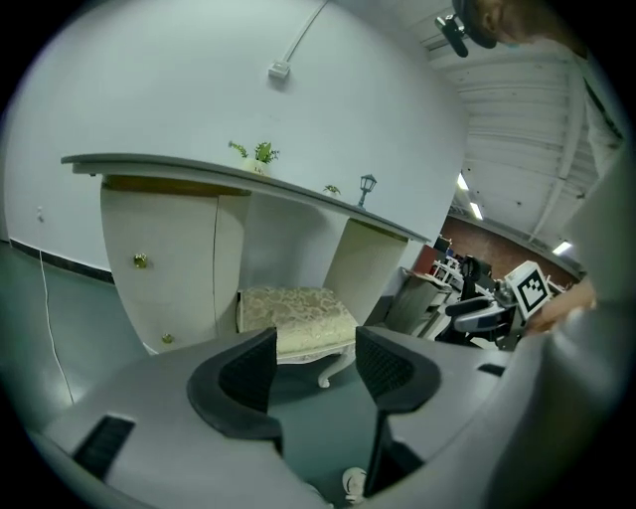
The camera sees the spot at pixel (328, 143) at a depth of 757mm.
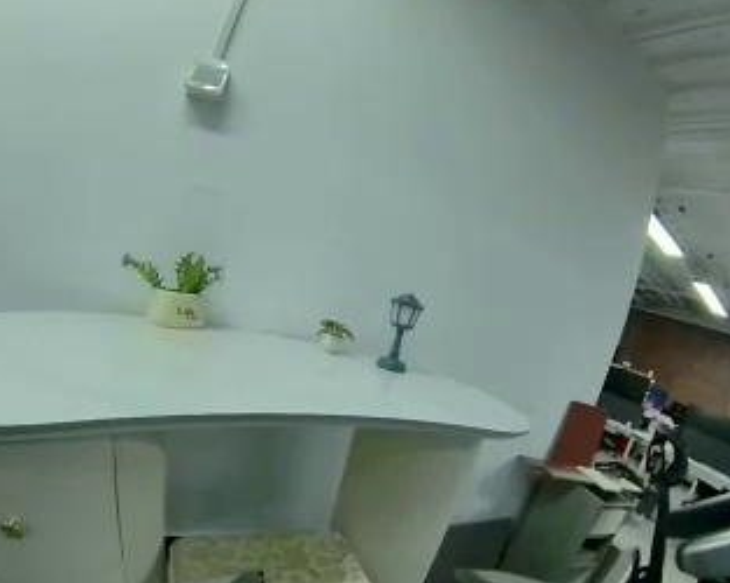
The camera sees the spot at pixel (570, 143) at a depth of 1439mm.
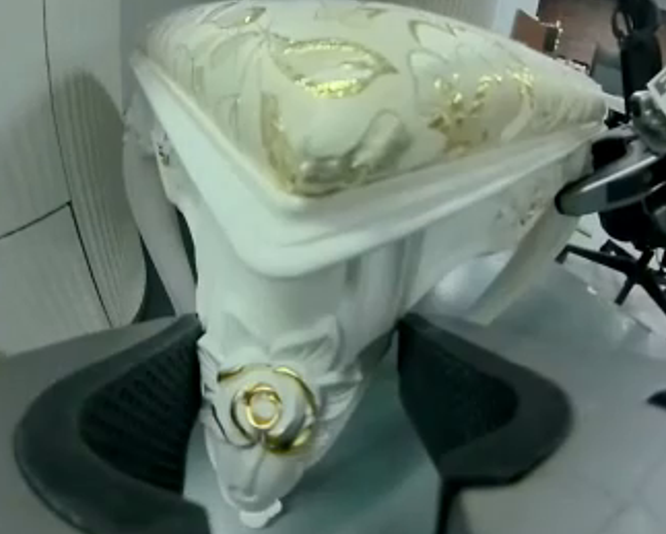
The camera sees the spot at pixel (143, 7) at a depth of 350mm.
